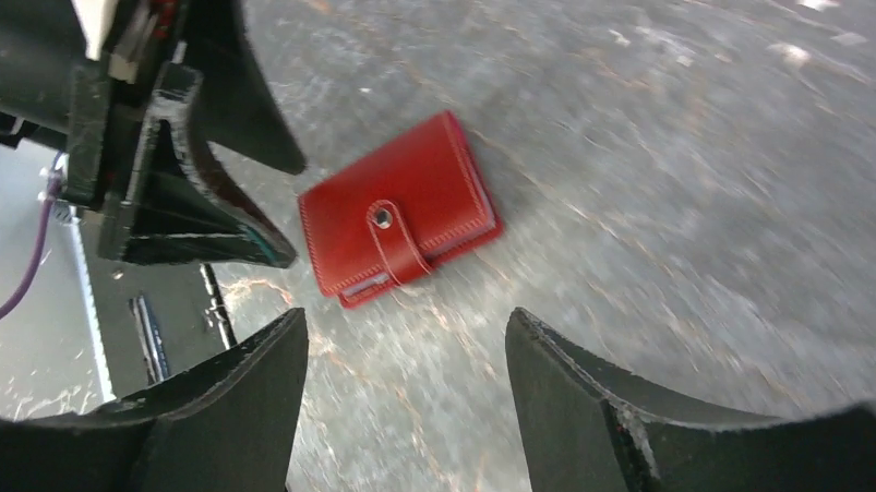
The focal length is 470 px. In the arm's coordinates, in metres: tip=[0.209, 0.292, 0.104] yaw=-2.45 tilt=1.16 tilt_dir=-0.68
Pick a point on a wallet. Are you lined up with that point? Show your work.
Wallet: pixel (398, 213)
Spot straight below the gripper: (490, 337)
Offset right in the image ≈ -0.040 m
Offset up in the image ≈ 0.064 m
Image right, in the arm's axes = (cos(yaw), sin(yaw)) = (cos(-2.45), sin(-2.45)) = (-0.770, -0.638)
Image up, in the arm's axes = (-sin(yaw), cos(yaw)) = (0.638, -0.770)
Move = offset right × image right + offset up × image up = -0.040 × (-0.770, -0.638) + 0.064 × (0.638, -0.770) = (0.072, -0.024) m
New position = tip + move = (0.209, 0.292) + (0.072, -0.024) = (0.281, 0.268) m
Length of the move = √(0.072² + (-0.024)²) = 0.076 m
Lined up (within 0.02 m)? 0.076 ≥ 0.02, so no
